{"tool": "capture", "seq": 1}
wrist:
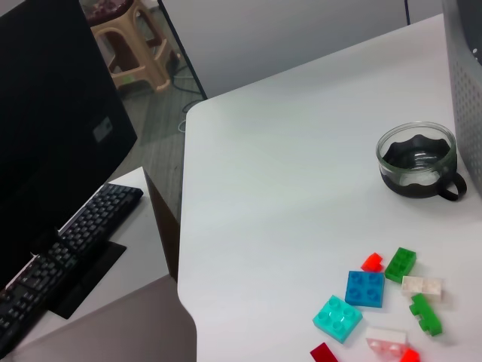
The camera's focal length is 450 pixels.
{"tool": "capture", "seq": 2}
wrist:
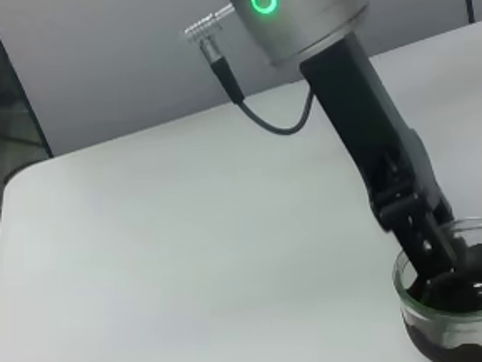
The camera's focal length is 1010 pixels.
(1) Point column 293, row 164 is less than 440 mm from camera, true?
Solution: Nope
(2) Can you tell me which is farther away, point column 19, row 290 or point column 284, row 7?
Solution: point column 19, row 290
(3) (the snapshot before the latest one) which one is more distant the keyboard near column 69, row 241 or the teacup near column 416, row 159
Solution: keyboard
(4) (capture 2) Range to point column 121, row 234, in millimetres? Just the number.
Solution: 684
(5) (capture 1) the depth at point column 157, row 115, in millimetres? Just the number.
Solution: 2271
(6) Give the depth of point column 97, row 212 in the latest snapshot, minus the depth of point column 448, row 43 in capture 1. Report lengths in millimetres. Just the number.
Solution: 336
